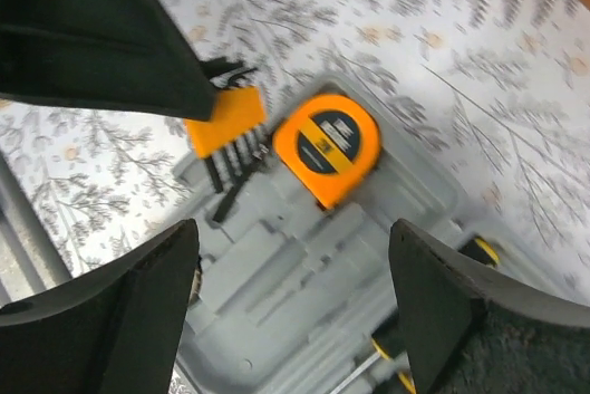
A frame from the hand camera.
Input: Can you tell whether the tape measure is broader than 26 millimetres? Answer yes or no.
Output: yes
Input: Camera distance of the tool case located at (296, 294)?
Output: 267 millimetres
